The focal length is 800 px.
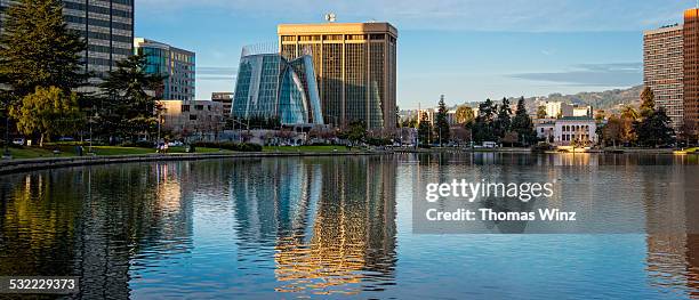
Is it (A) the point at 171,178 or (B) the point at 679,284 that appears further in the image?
(A) the point at 171,178

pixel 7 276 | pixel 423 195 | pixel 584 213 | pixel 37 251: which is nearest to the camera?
pixel 7 276

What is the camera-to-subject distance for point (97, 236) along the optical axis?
32094 mm

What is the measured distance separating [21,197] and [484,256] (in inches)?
1249

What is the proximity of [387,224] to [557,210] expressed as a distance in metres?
12.8

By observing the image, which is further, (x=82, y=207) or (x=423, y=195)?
(x=423, y=195)

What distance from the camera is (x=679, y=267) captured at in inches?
1044

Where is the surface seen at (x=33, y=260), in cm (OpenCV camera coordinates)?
(-1038, 364, 2614)

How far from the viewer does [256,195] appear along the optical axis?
2122 inches

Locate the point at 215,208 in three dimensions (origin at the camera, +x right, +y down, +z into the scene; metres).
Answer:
(-7.55, 3.28, 44.75)

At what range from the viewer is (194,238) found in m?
32.2

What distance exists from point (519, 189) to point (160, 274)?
44.0 m

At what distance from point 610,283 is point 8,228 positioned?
24434mm

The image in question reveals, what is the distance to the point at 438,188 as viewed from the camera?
62.6 m

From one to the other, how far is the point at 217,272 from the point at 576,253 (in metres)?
13.4

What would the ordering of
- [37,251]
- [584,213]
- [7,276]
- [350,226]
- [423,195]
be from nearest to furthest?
[7,276], [37,251], [350,226], [584,213], [423,195]

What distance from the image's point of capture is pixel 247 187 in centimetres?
6166

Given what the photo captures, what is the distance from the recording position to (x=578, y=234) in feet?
115

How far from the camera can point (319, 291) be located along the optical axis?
22.6 metres

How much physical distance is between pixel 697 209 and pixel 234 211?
26.3 m

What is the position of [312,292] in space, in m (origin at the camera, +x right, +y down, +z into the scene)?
(-1.05, 4.03, 22.47)

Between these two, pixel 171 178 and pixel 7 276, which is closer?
pixel 7 276

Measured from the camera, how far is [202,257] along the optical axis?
2794cm
